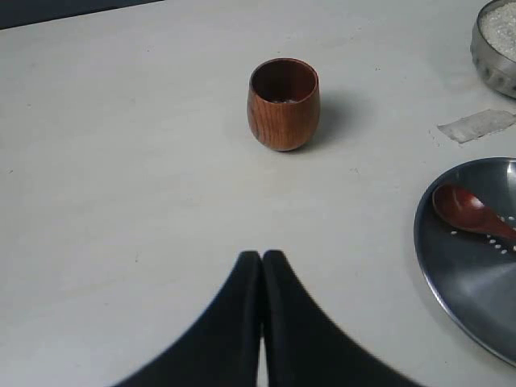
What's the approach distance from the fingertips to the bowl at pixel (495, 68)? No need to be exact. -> I'd say 35 centimetres.
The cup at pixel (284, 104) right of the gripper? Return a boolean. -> true
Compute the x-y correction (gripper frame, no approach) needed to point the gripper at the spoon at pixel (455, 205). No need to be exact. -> Go 18 centimetres right and 8 centimetres down.
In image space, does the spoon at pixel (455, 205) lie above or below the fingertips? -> In the photo, the spoon at pixel (455, 205) is above the fingertips.
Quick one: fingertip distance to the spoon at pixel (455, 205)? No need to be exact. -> Close to 30 centimetres.
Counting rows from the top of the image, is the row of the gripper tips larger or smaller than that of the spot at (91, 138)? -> The row number is larger for the gripper tips.
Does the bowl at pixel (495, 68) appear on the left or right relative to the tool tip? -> The answer is right.
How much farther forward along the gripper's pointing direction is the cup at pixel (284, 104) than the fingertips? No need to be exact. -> Approximately 26 centimetres.
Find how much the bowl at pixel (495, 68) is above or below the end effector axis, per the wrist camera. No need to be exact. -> Roughly 3 centimetres up.
